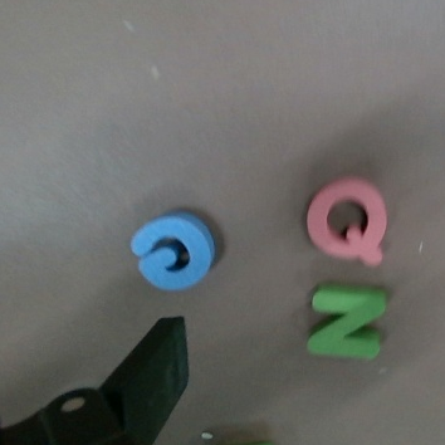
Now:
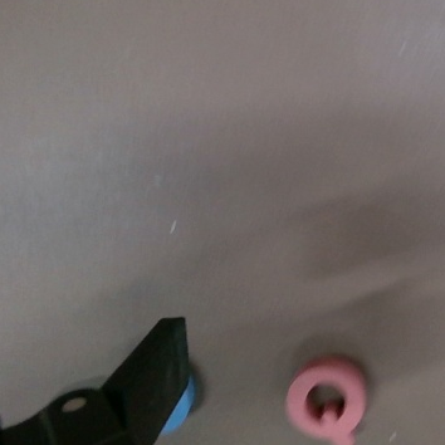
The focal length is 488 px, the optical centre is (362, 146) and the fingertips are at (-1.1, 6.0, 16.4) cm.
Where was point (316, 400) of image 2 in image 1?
[338, 225]
